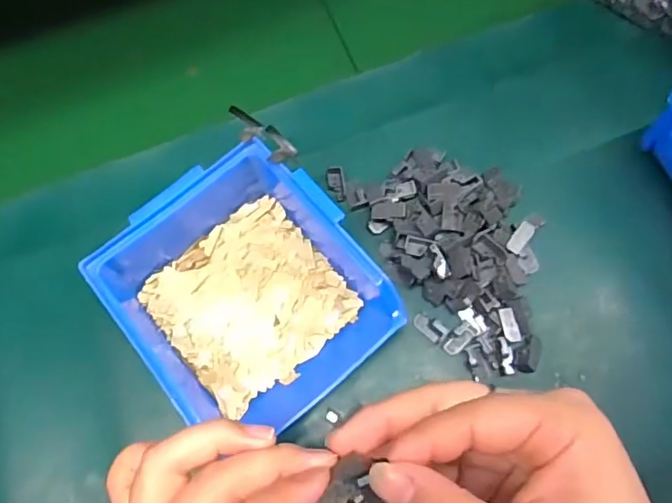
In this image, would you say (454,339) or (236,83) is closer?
(454,339)

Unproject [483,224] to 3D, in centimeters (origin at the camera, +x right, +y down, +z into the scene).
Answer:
(9.2, -1.7, 34.2)

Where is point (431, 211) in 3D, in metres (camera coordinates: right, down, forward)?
(0.060, -0.025, 0.345)

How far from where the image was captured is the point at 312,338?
328mm

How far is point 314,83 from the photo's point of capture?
16.46 inches

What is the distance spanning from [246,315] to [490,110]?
219 millimetres

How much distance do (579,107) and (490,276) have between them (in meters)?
0.144

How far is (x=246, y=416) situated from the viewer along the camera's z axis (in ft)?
1.041

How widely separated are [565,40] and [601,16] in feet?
0.126

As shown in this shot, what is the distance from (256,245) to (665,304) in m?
0.259

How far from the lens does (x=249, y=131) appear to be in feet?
1.020

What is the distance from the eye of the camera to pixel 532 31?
39.1 centimetres

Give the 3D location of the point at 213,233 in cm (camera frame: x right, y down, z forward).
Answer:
(-7.8, -1.2, 35.2)

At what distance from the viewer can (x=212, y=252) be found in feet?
1.135

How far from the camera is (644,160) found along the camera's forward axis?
1.213 feet

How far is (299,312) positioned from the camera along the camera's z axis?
0.331m

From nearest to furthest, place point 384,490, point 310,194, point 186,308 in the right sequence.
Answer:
point 384,490, point 310,194, point 186,308

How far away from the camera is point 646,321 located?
340 millimetres

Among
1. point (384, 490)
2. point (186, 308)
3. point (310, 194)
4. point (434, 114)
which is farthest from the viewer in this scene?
point (434, 114)

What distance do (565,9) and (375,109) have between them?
0.540 ft

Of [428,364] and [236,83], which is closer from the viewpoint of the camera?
[428,364]

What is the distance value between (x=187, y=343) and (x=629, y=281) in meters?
0.281

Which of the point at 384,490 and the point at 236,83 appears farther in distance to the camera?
the point at 236,83
